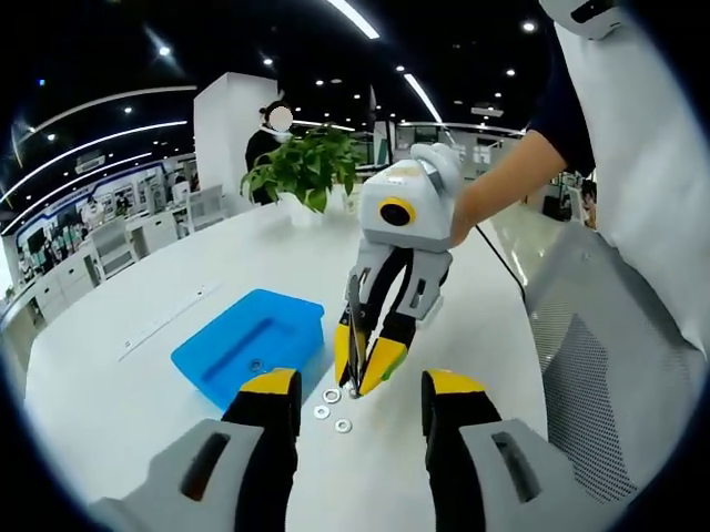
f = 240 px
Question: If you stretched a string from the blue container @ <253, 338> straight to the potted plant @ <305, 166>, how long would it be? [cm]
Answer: 48.5

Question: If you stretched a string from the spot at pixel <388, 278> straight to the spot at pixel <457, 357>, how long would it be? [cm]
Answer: 13.9

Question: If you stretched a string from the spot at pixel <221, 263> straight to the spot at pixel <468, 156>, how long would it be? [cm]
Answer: 598.1

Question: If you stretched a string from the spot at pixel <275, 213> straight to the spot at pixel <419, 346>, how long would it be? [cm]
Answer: 96.0

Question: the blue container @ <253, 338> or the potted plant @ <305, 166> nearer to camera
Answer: blue container

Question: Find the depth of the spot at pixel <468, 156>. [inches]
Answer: 192.7

